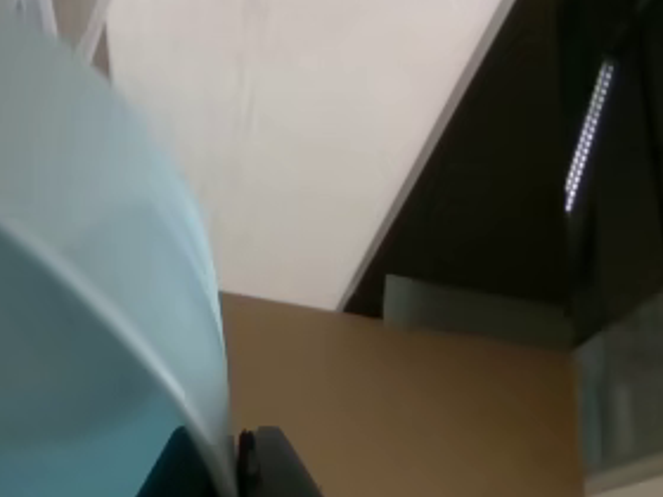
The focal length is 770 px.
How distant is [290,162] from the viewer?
93.0 cm

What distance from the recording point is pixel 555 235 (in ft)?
4.643

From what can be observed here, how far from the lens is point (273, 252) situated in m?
1.163

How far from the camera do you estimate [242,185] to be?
98.9 cm

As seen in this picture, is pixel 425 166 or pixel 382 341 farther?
pixel 382 341

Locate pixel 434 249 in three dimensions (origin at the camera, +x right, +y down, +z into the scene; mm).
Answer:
(175, 0, 1388)

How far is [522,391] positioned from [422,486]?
0.793ft

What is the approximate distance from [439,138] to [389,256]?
0.390 meters

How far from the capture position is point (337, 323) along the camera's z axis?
1.352 meters

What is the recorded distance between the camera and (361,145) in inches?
34.86

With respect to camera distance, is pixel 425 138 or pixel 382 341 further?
pixel 382 341

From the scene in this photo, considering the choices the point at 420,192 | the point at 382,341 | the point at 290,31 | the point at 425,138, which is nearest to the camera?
the point at 290,31

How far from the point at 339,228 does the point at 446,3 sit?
45.5 cm

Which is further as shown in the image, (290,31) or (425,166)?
(425,166)

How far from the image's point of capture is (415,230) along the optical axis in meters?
1.236

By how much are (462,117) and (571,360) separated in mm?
709

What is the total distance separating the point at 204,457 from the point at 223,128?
822 millimetres

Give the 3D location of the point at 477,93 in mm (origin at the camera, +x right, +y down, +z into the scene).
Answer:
(147, -161, 809)

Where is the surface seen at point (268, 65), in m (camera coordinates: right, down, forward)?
(-0.064, -0.184, 0.761)

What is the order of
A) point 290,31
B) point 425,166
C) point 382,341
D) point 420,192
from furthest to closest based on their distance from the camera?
point 382,341 > point 420,192 > point 425,166 > point 290,31

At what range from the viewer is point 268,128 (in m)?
0.869

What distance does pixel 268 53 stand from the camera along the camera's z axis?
0.746 meters

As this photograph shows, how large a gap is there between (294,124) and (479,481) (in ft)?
2.361
